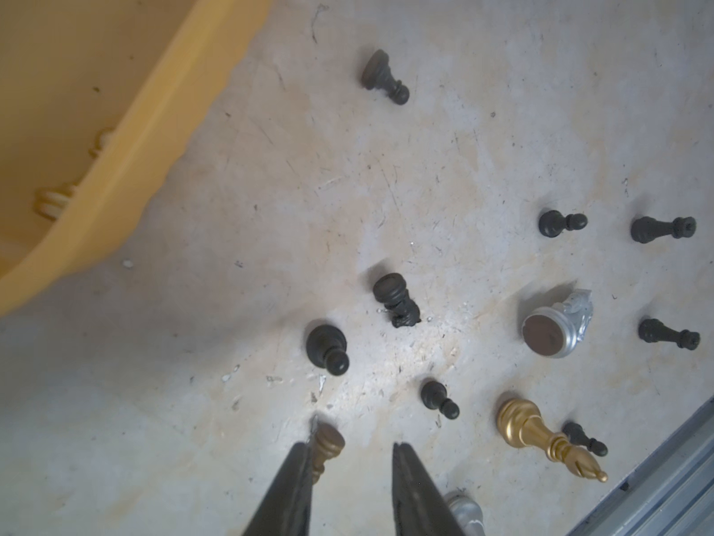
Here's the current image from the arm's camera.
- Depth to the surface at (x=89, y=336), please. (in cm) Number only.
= 11.9
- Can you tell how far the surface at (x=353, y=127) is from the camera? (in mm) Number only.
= 150
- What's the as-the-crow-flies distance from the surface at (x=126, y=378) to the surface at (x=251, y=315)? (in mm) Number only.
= 58
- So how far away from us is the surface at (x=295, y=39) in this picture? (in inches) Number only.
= 5.4
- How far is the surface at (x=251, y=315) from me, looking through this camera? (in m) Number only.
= 0.140
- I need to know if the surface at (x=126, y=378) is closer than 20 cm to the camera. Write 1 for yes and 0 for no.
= 1
